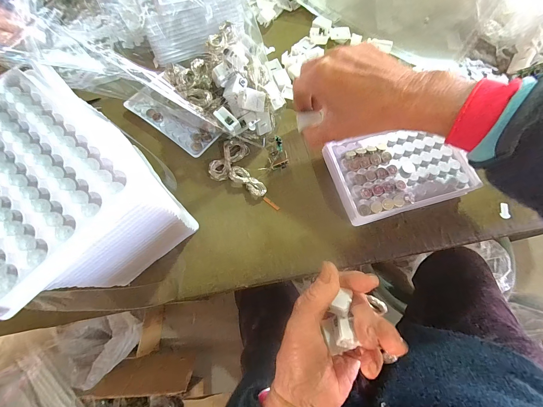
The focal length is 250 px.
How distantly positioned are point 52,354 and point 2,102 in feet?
2.790

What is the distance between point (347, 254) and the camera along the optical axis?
25.5 cm

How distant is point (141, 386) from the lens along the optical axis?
2.554 ft

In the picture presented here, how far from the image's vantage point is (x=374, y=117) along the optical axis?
203 mm

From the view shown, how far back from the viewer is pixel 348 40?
35.6 centimetres

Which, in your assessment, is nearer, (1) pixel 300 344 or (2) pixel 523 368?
(1) pixel 300 344

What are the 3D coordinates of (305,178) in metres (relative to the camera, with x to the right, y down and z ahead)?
(0.038, -0.029, 0.288)

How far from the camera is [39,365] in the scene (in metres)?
0.672

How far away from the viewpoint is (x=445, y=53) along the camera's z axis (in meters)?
0.347

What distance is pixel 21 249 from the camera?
12.8 cm

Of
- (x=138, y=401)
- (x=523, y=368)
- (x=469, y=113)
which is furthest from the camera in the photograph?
(x=138, y=401)

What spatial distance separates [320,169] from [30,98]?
245 mm

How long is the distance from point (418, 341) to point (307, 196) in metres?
0.291

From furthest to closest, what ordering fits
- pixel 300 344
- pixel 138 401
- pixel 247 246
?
pixel 138 401 > pixel 247 246 > pixel 300 344

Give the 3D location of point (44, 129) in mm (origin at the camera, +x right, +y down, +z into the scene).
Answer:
(-135, -44, 150)

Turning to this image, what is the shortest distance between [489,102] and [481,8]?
284mm

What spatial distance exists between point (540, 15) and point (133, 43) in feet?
1.753

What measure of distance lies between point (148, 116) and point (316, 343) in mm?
321

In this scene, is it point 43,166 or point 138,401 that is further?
point 138,401

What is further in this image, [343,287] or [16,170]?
[343,287]

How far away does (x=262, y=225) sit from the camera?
26.9 cm

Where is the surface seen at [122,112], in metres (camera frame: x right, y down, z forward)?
(-0.197, -0.121, 0.335)

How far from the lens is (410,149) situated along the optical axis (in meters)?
0.269
